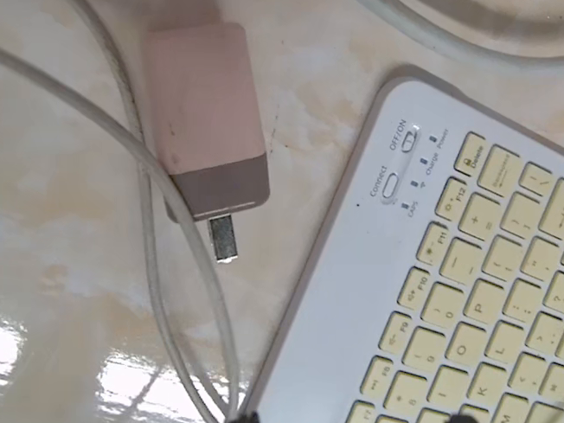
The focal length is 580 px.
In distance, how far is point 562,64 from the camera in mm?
201

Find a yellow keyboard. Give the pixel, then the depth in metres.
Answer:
(477, 312), 0.224 metres

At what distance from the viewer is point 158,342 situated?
19.9cm

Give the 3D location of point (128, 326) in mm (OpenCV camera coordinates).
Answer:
(-47, 32, 195)

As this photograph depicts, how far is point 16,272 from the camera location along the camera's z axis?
0.598 feet

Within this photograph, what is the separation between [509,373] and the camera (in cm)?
23.7

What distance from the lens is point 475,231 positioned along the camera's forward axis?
0.215 metres

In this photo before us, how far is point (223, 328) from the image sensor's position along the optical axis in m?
0.203

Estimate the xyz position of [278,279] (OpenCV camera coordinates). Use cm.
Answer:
(0.0, 2.0, 20.3)

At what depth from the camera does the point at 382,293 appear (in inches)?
8.39

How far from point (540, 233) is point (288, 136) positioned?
4.38 inches

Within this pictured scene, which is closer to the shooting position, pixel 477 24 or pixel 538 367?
pixel 477 24

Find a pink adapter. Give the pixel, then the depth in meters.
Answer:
(207,113), 0.140 meters

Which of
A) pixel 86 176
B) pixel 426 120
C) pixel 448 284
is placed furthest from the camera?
pixel 448 284

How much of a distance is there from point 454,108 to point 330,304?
0.078 m

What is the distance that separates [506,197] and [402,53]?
0.227 ft

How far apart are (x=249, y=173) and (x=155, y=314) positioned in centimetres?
7.1

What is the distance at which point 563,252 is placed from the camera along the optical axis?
230mm

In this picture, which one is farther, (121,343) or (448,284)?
(448,284)
